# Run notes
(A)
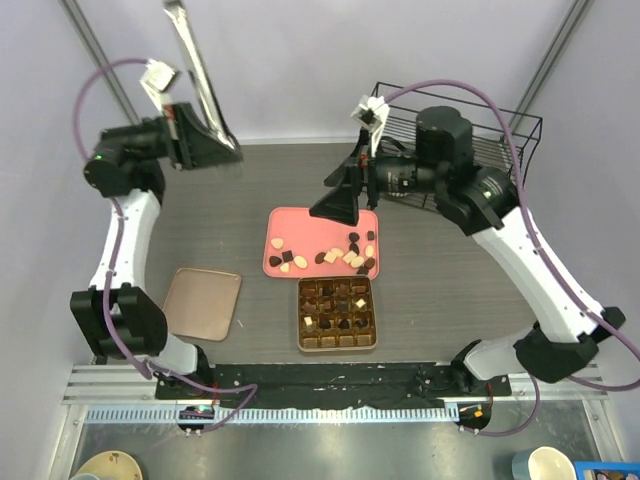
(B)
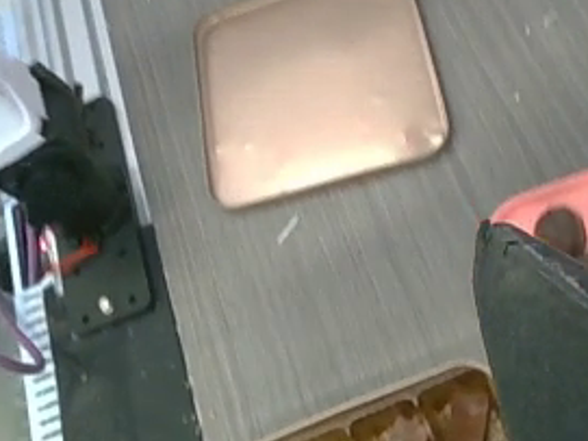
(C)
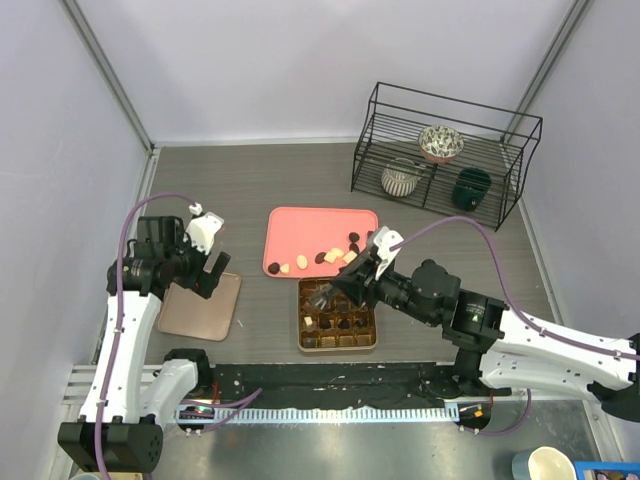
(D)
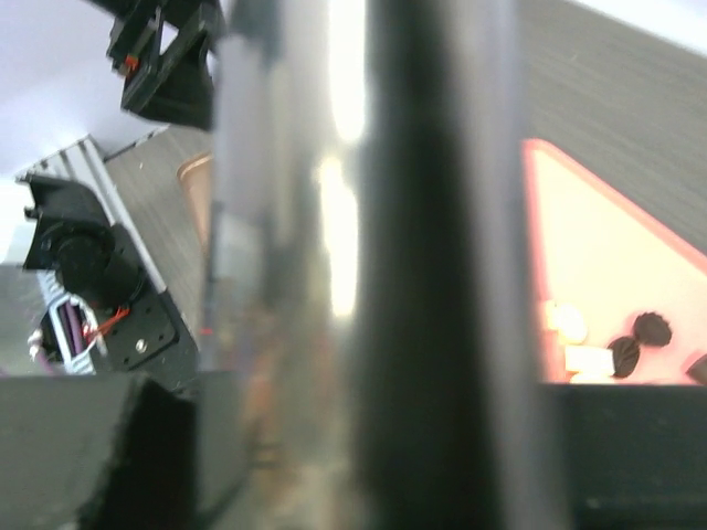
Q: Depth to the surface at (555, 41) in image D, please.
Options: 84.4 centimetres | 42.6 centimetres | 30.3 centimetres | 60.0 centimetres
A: 60.0 centimetres
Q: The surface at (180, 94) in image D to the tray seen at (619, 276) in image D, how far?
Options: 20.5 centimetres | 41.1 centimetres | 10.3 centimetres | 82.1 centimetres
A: 41.1 centimetres
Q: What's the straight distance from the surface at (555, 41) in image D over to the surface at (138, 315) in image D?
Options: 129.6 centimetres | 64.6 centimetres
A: 64.6 centimetres
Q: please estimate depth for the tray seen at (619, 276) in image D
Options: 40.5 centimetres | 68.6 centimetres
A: 40.5 centimetres
